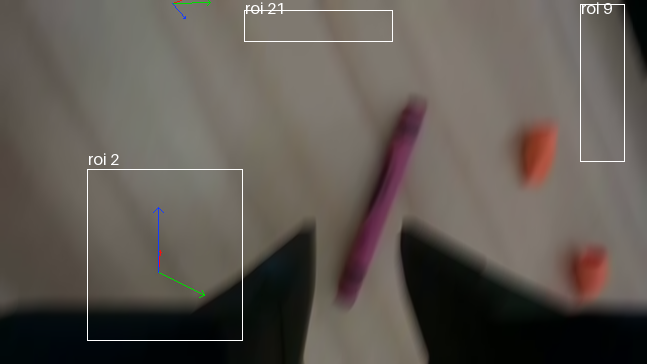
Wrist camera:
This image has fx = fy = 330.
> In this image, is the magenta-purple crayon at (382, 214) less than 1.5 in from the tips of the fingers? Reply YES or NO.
YES
